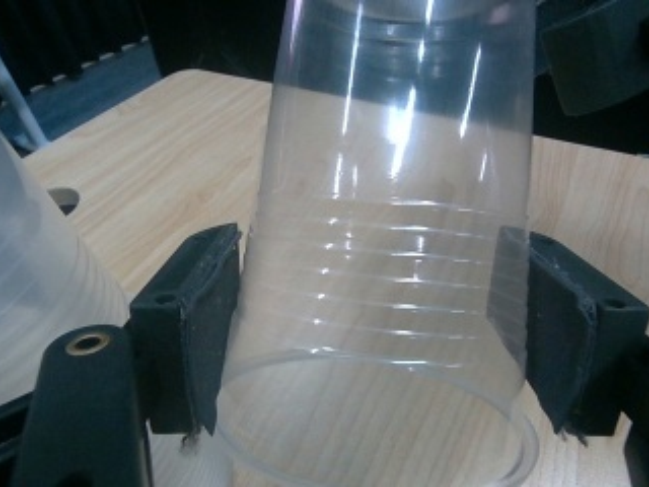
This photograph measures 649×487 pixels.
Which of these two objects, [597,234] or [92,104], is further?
[92,104]

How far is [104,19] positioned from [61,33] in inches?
9.03

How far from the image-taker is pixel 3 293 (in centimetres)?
8.3

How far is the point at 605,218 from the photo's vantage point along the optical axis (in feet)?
0.960

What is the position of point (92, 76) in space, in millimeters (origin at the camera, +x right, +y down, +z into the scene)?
(-1071, -772, 2025)

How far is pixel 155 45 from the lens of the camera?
140.5 centimetres

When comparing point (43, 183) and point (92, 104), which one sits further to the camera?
point (92, 104)

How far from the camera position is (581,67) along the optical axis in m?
0.107

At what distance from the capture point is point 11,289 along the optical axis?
84 mm

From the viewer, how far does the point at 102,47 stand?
208.1cm

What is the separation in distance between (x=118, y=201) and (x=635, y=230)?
1.203 feet

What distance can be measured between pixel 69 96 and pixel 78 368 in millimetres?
2200

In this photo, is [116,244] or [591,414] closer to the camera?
[591,414]

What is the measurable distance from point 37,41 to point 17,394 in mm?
2307

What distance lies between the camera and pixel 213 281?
0.084 m

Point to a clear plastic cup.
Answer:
[392, 234]

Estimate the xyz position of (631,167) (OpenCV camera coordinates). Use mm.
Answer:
(235, -58, 333)

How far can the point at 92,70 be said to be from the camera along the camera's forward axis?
6.817 feet
